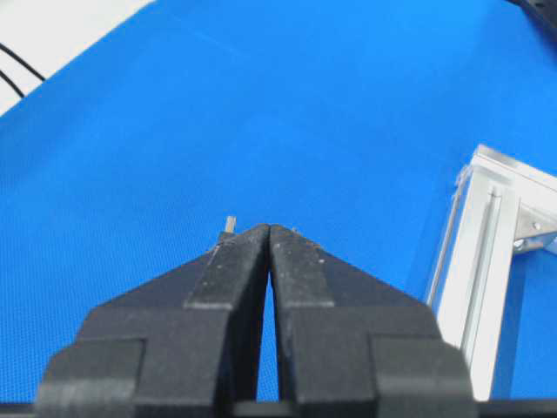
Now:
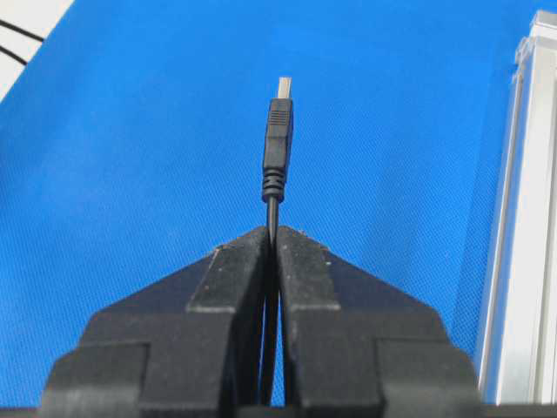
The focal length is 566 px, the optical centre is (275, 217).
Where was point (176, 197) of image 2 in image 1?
[139, 236]
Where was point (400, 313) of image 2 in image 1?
on the gripper
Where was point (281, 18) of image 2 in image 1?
[264, 107]
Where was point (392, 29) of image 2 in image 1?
[358, 137]
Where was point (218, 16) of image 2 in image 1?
[209, 94]
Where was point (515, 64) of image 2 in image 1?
[455, 186]
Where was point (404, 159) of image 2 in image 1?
[349, 246]
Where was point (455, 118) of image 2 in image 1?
[399, 221]
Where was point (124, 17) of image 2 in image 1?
[126, 76]
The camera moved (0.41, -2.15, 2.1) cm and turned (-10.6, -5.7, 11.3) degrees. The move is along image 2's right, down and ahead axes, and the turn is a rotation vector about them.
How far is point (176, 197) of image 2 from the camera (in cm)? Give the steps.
Match in image 1: (139, 236)
Lens distortion: small
Without the rotation = (139, 236) rotated by (10.6, 5.7, -11.3) degrees = (192, 152)
Shift in y = 152 - 197 = -45 px
Pixels from centre = 152 - 217 = -65 px
Depth = (focal length × move down - pixels from centre × move ahead) / shift = (566 × (-2.15) - (-65) × 2.1) / (-45) = (-1216.9 - (-136.5)) / (-45) = -1080.4 / (-45) = 24.0 cm
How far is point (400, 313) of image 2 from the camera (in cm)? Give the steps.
Match in image 1: it moves with the camera, so can't triangulate
Depth by eye ≈ 8.9 cm
